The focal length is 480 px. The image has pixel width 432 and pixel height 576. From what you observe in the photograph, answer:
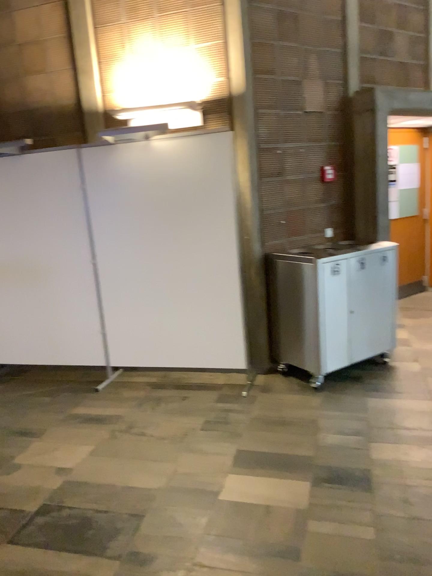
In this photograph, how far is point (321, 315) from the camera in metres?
3.45

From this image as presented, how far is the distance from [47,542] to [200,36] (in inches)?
134

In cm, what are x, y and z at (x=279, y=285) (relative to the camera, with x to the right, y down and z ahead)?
(50, 0, 387)

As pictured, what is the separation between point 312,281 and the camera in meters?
3.38

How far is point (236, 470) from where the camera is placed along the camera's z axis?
2.64 meters

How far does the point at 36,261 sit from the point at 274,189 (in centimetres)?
209

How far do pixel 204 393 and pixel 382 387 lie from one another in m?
1.34

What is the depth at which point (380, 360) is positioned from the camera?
4.04 m

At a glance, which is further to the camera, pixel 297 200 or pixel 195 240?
pixel 297 200

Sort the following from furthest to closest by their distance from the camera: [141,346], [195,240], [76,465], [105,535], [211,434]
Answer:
[141,346] > [195,240] > [211,434] > [76,465] > [105,535]

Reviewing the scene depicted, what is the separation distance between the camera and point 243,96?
3543mm

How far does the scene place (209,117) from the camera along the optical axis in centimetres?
362

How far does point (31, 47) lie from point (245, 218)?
88.9 inches

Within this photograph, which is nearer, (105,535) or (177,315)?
(105,535)

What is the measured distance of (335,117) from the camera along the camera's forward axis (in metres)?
4.14

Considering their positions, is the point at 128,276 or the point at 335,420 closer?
the point at 335,420

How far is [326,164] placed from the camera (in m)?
4.14

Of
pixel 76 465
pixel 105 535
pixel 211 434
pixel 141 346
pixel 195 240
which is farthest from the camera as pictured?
pixel 141 346

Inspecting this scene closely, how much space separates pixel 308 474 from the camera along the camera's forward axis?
256 centimetres

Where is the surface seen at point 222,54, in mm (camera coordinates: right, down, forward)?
(44, -1725, 3543)

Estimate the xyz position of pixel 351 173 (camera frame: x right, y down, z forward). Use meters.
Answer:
(1.20, -1.01, 4.28)

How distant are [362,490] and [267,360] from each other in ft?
5.65

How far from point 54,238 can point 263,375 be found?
207 cm
